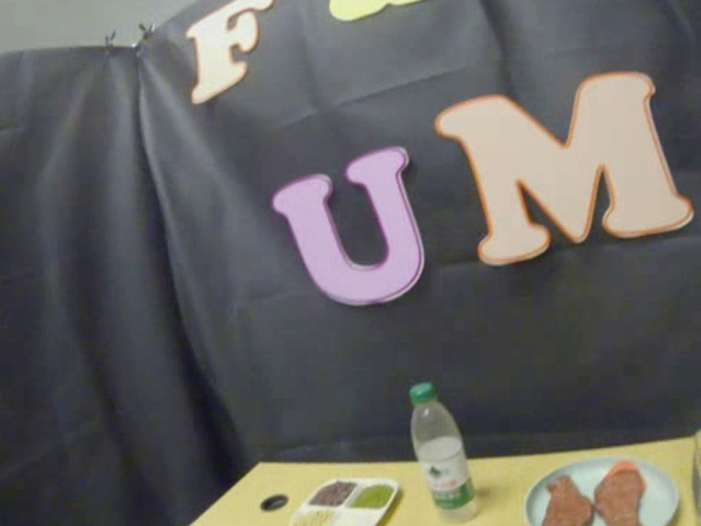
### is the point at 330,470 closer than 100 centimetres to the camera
yes

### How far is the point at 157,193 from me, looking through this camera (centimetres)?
102.5

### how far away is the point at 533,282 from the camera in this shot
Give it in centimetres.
68.7

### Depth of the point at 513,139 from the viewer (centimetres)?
66.5

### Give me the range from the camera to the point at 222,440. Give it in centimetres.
99.2

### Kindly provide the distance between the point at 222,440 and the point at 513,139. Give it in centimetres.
94.1

